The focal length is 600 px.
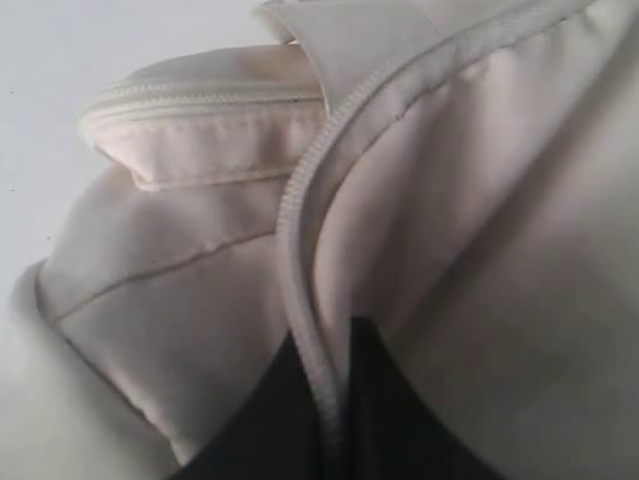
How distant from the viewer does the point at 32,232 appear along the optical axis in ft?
0.89

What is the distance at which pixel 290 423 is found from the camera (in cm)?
8.1

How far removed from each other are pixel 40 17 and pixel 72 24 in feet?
0.06

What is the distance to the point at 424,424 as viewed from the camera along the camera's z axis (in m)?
0.08

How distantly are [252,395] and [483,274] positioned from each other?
3.80 inches

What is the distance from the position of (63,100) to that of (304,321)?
245 mm

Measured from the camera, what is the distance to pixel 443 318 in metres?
0.17

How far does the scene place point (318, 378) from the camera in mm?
94

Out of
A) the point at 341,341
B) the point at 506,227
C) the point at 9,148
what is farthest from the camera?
the point at 9,148

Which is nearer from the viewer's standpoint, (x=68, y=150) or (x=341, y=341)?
(x=341, y=341)

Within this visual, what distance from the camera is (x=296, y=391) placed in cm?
8.9

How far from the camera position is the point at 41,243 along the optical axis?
26.8 centimetres

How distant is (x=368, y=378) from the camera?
0.09m

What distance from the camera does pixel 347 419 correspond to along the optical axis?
0.315 ft

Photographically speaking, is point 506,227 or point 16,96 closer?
point 506,227

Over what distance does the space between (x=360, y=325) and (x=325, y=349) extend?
0.48 inches

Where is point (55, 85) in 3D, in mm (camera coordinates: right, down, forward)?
(-136, -80, 308)

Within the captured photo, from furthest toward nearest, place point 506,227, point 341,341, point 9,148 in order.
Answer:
point 9,148 > point 506,227 > point 341,341

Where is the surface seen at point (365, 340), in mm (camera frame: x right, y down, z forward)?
(8, 17, 106)

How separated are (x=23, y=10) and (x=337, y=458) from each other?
331mm

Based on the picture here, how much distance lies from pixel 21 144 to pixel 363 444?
0.885ft

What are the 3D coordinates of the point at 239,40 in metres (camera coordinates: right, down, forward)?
(-0.045, -0.110, 0.328)

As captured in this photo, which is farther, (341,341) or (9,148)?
(9,148)
